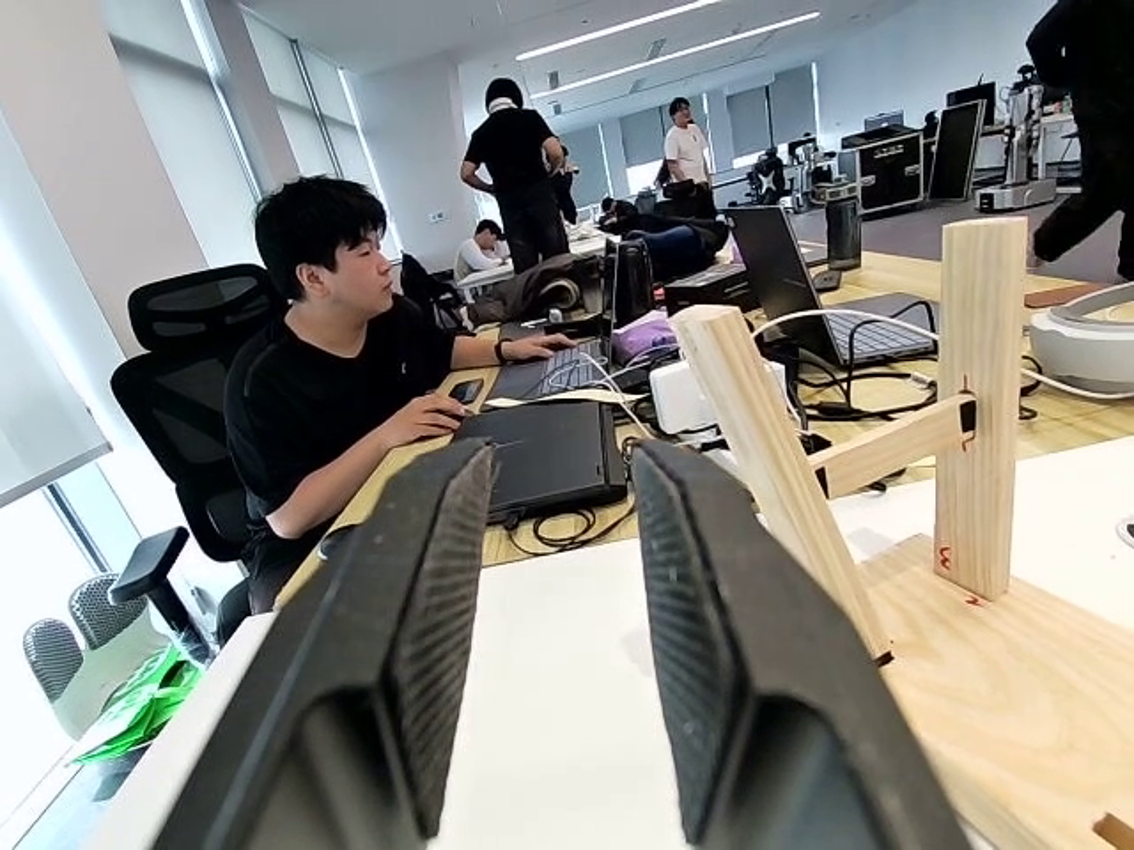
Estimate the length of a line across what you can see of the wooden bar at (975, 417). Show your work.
Actual span ≈ 20.7 cm
Edge pixels: (967, 589), (986, 219)
Apparent span = √((986 - 967)² + (589 - 219)²) = 370 px
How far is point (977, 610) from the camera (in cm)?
30.8
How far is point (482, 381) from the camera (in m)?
1.20
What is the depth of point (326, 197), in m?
0.92
